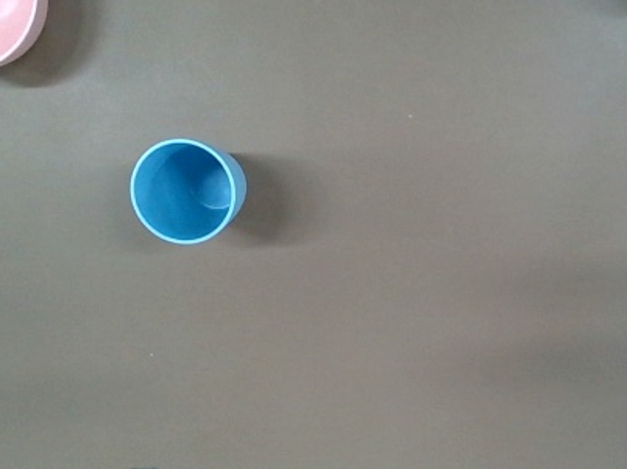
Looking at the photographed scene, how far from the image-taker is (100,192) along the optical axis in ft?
1.91

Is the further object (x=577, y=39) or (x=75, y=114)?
(x=75, y=114)

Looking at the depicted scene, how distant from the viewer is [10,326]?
610 millimetres

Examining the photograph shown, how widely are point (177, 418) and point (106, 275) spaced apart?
0.16m

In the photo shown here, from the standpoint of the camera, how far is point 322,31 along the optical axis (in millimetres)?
544

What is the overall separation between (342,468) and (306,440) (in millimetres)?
48

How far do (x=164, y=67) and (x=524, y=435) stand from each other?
0.49 metres

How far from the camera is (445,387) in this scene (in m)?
0.58

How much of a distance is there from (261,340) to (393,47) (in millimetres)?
299

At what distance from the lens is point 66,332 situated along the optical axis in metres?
0.61

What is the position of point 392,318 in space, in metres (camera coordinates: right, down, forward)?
(0.076, 0.081, 0.576)

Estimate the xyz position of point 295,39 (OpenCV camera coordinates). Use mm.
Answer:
(-15, -172, 547)

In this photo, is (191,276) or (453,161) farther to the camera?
(191,276)

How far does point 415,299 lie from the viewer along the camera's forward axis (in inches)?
22.49

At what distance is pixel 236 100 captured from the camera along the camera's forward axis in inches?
22.03

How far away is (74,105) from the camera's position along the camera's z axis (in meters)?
0.57

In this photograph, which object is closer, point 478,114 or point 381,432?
point 478,114

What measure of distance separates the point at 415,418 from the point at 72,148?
41.2 cm

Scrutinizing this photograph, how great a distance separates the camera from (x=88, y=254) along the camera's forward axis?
1.945ft

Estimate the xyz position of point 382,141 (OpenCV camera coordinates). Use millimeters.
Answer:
(64, -85, 553)

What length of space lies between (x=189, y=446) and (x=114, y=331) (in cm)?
13.7
